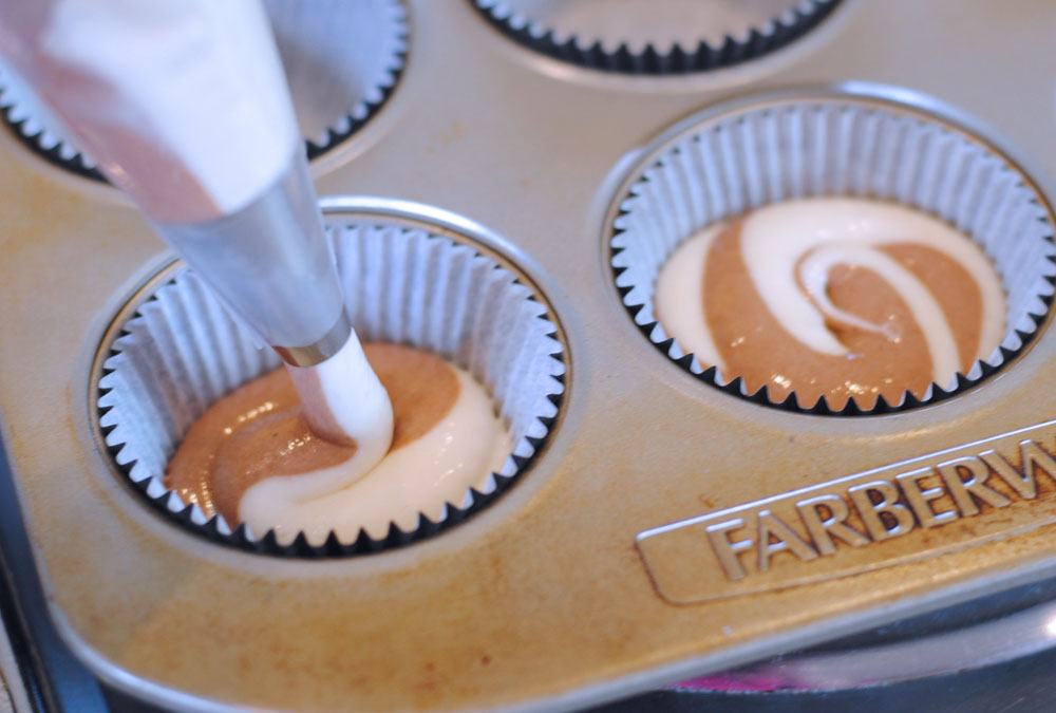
Find the depth of pixel [939, 552]. Tell me briefly.

20.6 centimeters or so.

Is it the case that the chocolate batter at [285, 434] lies farther from the camera than the metal piping tip?

Yes.

Out of the cupcake batter at [833, 300] and pixel [900, 453], which one is the farther away? Tell me briefly.

The cupcake batter at [833, 300] is further away.

What depth does the camera see the filled cupcake liner at [380, 308] at? Tell me briefly.

Approximately 25.8 centimeters.

